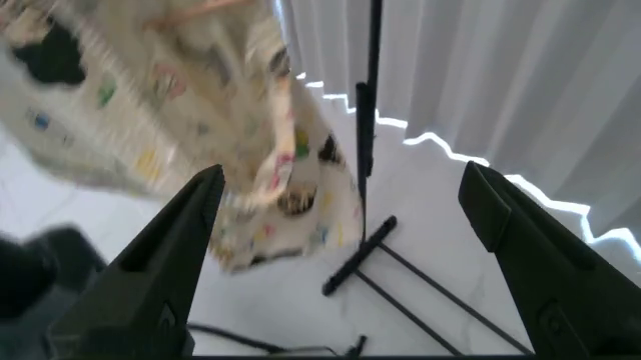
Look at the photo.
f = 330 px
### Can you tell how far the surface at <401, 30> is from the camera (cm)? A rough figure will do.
110 centimetres

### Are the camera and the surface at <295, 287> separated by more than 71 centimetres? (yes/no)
yes

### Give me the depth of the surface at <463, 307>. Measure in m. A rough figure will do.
1.03 metres

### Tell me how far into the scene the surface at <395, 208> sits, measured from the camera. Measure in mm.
1254 millimetres

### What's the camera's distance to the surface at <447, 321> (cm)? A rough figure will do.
101 centimetres

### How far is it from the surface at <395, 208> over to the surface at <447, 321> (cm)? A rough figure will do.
43 centimetres

